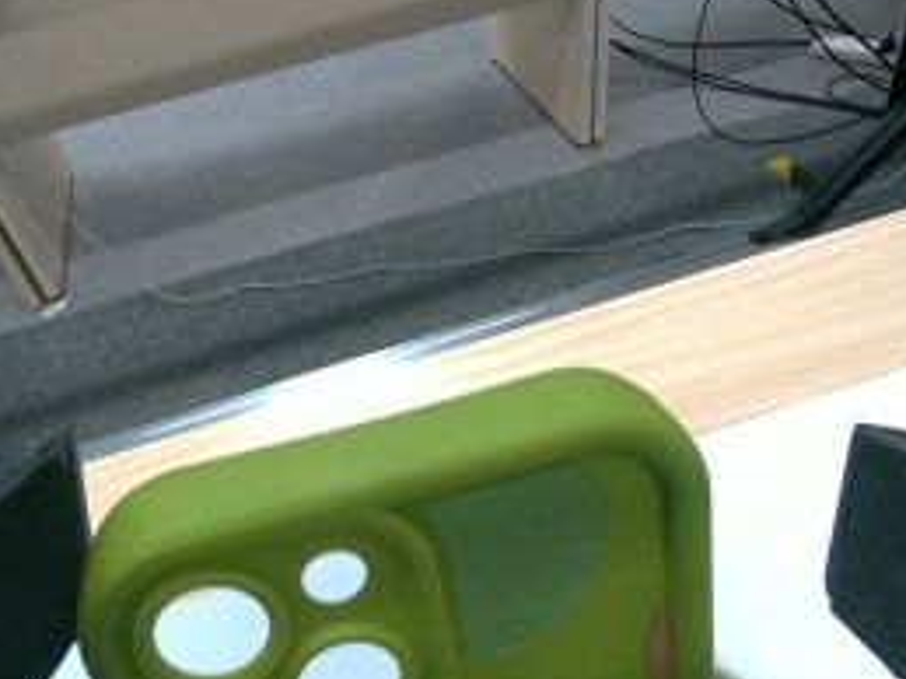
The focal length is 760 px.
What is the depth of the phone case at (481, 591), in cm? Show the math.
Real size ≈ 6.9 cm
Endpoints: (82, 591), (708, 591)
Apparent size = 708 - 82 = 626 px
Depth = focal length * real size / apparent size = 760 * 6.9 / 626 = 8.4 cm
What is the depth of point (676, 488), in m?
0.083
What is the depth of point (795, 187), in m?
1.489
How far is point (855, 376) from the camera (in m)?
0.288
